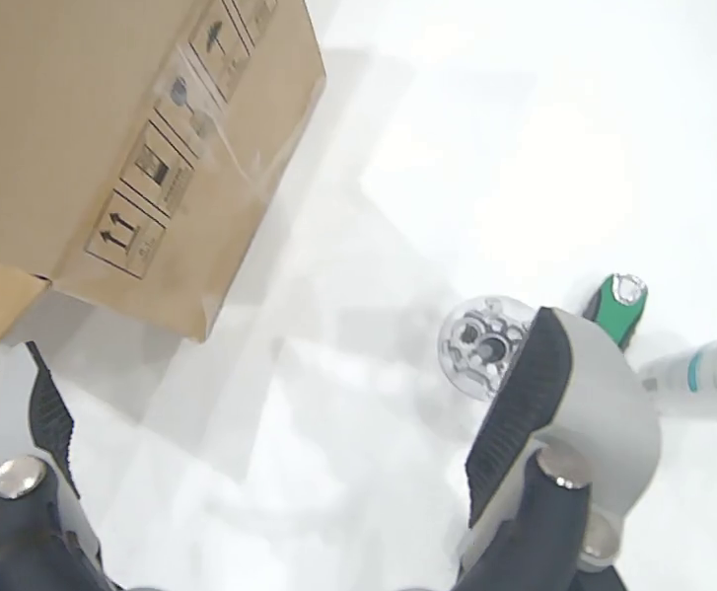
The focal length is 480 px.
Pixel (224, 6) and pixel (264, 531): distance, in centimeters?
31.8 centimeters
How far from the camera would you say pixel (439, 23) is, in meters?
0.378 meters
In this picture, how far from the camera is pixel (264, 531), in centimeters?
31.9 centimeters
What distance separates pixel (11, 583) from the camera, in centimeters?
6.2 centimeters
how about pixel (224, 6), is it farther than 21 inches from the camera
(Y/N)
N
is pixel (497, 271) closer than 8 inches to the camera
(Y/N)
N
